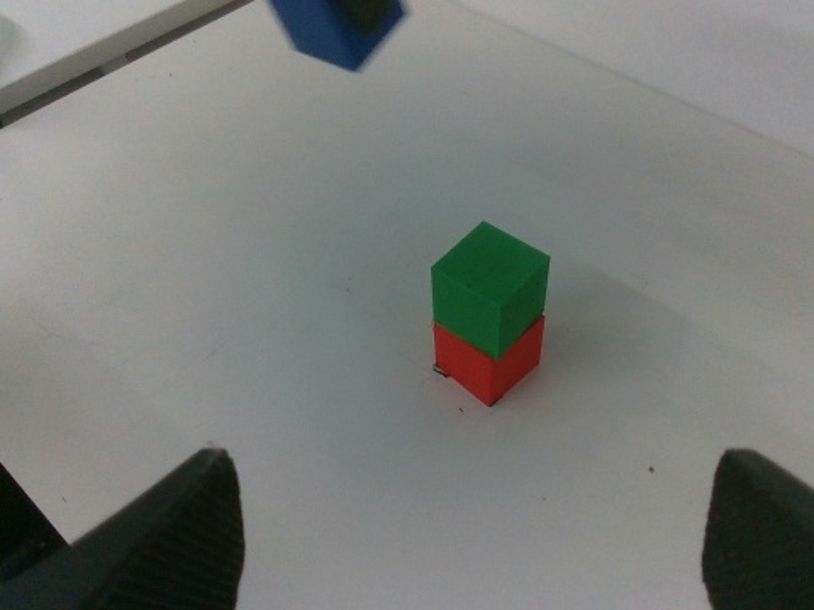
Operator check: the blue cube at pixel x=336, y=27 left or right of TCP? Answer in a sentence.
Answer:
With the gripper as reference, the blue cube at pixel x=336, y=27 sits to the left.
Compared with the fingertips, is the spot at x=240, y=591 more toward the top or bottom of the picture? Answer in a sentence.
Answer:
The spot at x=240, y=591 is closer to the bottom edge than the fingertips.
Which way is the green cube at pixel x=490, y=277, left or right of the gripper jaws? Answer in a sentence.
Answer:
Measured against the claw, the green cube at pixel x=490, y=277 lies right.
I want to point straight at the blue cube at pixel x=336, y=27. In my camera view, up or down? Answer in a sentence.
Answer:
For pointing at the blue cube at pixel x=336, y=27, the required shift in the wrist image is up.
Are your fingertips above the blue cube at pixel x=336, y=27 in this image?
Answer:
No.
